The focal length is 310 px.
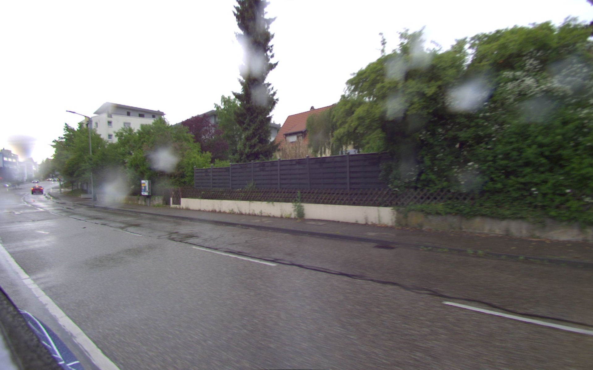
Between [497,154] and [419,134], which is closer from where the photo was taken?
[497,154]

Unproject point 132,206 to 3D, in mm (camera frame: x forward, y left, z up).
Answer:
(24168, 12521, -1702)

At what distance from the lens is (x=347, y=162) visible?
38.1 ft

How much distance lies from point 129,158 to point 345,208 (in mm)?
20633

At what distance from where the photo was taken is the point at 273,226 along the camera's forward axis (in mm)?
10812

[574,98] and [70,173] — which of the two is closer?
[574,98]

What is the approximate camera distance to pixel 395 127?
9.55 metres

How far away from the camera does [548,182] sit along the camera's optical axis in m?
7.57

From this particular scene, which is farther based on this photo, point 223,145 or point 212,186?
point 223,145

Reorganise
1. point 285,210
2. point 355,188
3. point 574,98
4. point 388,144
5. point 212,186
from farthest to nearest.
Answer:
1. point 212,186
2. point 285,210
3. point 355,188
4. point 388,144
5. point 574,98

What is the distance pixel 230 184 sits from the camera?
16.8 metres

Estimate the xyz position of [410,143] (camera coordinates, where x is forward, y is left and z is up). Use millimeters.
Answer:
(9460, -3636, 1197)

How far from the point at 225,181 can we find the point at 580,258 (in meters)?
14.6

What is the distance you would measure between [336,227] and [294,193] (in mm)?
2667

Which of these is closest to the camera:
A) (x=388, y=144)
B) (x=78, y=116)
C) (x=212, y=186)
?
(x=388, y=144)

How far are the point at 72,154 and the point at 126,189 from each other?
18.0m

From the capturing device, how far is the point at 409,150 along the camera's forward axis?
9.65 meters

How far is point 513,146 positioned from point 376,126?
130 inches

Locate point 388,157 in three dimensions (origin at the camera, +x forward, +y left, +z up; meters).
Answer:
(10.62, -3.32, 0.88)

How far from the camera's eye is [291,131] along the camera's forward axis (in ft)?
128

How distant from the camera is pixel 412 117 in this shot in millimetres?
9351

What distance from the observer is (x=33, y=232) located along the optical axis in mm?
11590

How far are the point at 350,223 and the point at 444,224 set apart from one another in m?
3.06
